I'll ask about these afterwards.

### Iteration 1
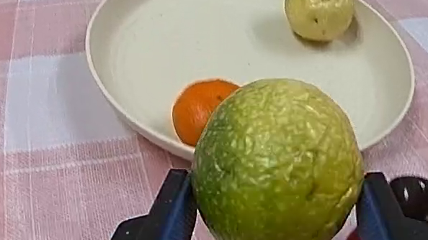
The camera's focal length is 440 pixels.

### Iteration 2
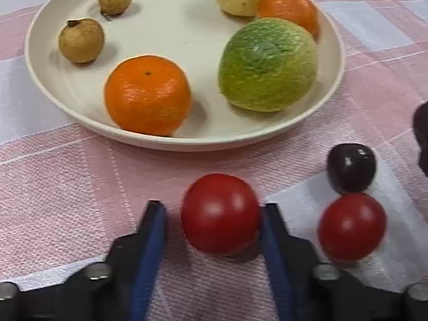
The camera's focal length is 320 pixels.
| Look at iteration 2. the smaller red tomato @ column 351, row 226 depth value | 11 cm |
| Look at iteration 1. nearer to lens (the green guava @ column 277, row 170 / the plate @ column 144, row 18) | the green guava |
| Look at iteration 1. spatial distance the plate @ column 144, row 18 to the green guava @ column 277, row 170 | 22 cm |
